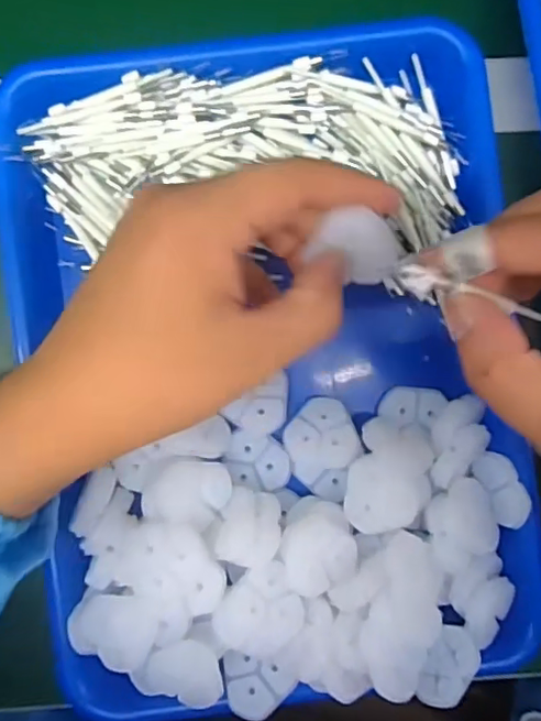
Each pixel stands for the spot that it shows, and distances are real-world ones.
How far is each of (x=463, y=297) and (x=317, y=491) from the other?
158 mm

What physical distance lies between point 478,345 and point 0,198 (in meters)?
0.236

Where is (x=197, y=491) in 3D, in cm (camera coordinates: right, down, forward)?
(-3.5, 6.4, 30.3)

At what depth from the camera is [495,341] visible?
0.197 meters

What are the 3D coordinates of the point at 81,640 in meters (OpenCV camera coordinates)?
(-0.091, 0.134, 0.304)

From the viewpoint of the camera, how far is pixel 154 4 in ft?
2.375

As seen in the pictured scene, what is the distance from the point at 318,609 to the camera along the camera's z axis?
0.304 m

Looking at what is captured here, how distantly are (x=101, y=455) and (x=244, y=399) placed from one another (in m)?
0.106

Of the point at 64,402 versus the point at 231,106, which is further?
the point at 231,106

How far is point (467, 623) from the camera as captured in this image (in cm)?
31.0

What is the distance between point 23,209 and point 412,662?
0.952 feet

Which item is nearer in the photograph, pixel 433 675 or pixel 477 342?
pixel 477 342

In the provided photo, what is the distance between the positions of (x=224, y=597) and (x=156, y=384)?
0.130m

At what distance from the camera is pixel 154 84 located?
0.980 feet

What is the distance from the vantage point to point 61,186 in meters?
0.304

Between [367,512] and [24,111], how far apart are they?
0.262 metres

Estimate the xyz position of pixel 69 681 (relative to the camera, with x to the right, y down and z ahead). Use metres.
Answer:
(-0.099, 0.158, 0.312)

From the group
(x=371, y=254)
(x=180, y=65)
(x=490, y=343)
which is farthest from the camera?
(x=180, y=65)

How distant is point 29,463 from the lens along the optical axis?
0.213 m

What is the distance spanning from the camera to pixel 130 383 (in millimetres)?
216

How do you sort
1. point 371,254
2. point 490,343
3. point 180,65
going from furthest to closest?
point 180,65, point 371,254, point 490,343

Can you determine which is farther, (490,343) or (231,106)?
(231,106)

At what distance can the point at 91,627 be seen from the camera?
0.991 ft
